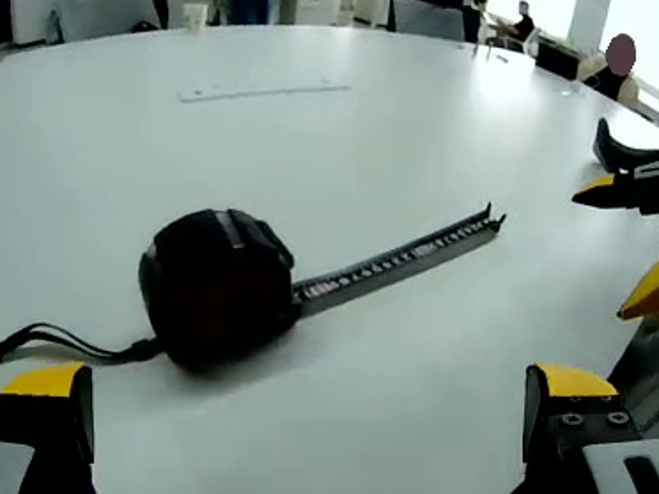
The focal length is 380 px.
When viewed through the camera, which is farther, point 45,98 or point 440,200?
point 45,98

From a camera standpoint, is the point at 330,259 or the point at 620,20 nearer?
the point at 330,259

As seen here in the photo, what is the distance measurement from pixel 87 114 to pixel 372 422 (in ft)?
1.704

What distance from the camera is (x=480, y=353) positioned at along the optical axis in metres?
0.249

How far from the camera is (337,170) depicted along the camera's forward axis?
40.5cm

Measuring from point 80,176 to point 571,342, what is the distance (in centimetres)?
49.2

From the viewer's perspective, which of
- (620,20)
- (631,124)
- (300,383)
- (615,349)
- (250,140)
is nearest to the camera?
(300,383)

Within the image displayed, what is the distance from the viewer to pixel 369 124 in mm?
514

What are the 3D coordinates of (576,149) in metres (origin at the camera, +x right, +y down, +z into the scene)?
(0.503, -0.179, 0.621)

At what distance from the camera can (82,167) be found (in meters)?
0.337

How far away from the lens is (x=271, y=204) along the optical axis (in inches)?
13.50

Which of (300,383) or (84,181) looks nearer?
(300,383)

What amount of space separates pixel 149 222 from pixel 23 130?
314mm

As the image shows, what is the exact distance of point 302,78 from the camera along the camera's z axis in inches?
24.89

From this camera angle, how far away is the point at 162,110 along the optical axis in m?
0.461

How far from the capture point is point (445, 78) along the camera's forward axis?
0.817 m

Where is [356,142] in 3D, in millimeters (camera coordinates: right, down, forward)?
(35, -133, 466)

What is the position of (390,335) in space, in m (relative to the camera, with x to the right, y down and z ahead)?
(0.042, 0.062, 0.254)

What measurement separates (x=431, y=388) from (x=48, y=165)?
0.433 m

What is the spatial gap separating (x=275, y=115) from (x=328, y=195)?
0.643ft

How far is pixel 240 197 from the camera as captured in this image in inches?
13.49

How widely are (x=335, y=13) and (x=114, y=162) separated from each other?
3851 millimetres

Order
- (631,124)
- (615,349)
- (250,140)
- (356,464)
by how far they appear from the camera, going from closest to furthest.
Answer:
1. (356,464)
2. (615,349)
3. (250,140)
4. (631,124)
